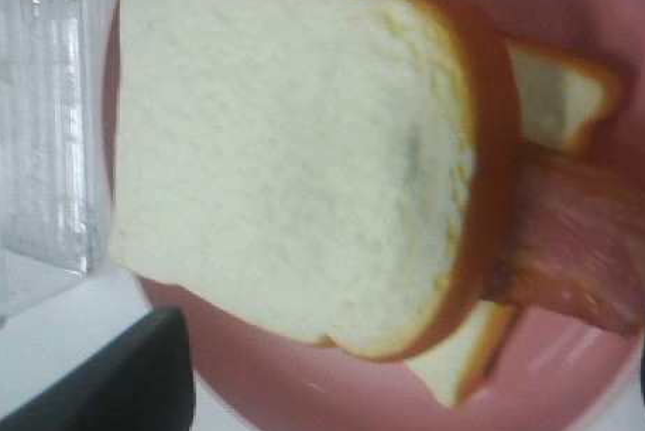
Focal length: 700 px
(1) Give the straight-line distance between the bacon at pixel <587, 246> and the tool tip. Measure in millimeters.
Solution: The fingertips are 72 mm from the bacon at pixel <587, 246>.
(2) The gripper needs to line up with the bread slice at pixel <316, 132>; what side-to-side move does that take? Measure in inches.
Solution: 0.8 in to the left.
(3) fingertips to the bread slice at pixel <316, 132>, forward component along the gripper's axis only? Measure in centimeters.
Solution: Roughly 6.6 cm ahead of the tips.
